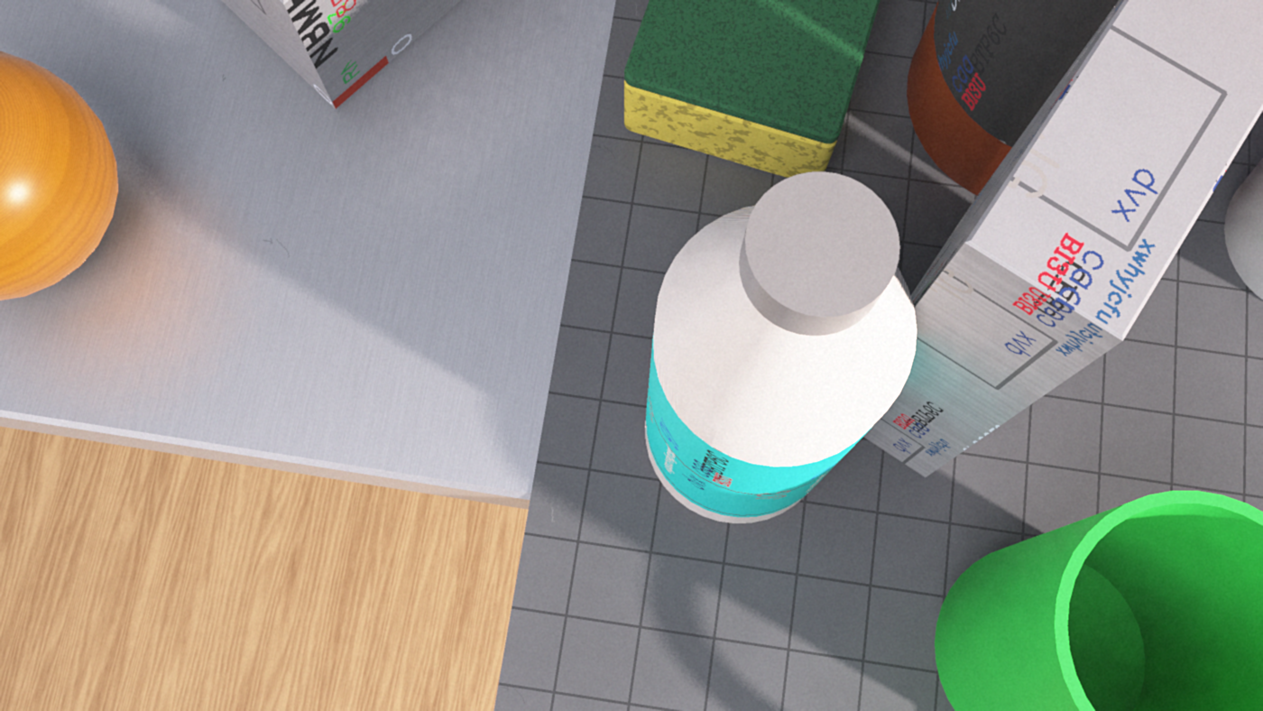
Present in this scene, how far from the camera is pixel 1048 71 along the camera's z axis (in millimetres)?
348

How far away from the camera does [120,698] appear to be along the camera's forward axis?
43.54 inches

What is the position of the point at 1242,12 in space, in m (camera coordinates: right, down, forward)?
(0.133, -0.075, 0.263)

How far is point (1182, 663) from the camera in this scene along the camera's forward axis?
358 mm

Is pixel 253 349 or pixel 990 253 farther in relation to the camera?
pixel 253 349

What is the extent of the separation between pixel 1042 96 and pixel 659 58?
0.121m

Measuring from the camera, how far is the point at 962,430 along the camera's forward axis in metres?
0.344

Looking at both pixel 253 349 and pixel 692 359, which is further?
pixel 253 349

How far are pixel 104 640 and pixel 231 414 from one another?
2.723ft

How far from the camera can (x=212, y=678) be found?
1111 mm

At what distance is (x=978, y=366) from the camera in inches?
11.77

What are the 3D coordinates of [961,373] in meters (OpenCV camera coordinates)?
(0.084, 0.005, 0.309)

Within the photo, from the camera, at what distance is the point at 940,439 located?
36.2cm

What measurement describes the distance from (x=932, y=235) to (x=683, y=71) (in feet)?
0.348

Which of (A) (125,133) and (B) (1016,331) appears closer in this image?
(B) (1016,331)

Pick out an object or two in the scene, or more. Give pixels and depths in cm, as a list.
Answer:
- bottle (777, 346): 25.4 cm

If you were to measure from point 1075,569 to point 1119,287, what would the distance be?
7.5 centimetres

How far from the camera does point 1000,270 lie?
0.250 metres
